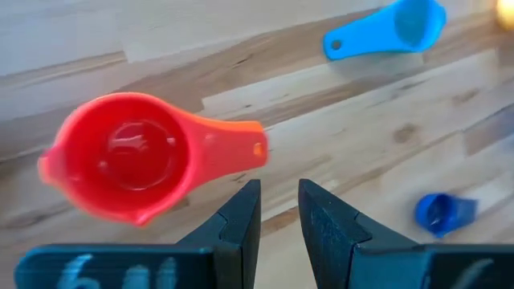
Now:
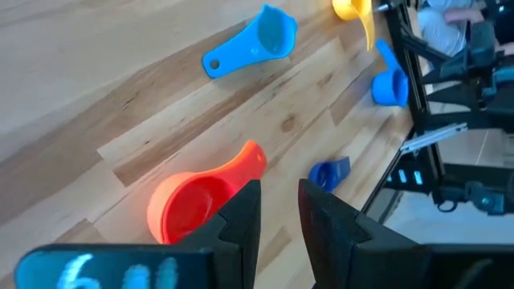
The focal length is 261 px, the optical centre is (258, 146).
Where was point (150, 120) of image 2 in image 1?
[256, 85]
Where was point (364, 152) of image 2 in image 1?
[501, 203]
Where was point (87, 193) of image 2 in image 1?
hidden
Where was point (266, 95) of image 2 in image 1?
[384, 95]
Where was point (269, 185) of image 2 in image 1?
[363, 199]
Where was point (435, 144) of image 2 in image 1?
out of view
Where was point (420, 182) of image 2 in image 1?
out of view
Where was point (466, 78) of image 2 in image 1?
out of view
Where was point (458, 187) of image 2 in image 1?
out of view
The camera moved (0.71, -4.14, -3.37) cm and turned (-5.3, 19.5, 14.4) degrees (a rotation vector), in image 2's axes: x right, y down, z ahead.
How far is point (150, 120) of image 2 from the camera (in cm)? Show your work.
Match in image 1: (256, 85)
Lens distortion: small
With the camera's turn undone = (256, 85) rotated by (5.3, -19.5, -14.4) degrees = (142, 68)
Parallax in y = 68 − 120 = -52 px
Pixels from centre = 68 − 146 = -78 px
Depth = (focal length × move down − pixels from centre × move ahead) ÷ parallax = (261 × (-4.14) − (-78) × (-3.37)) ÷ (-52) = (-1080.54 − 262.86) ÷ (-52) = -1343.4 ÷ (-52) = 25.8 cm
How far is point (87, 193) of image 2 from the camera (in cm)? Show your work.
Match in image 1: hidden, so can't triangulate
Depth by eye ≈ 22.8 cm
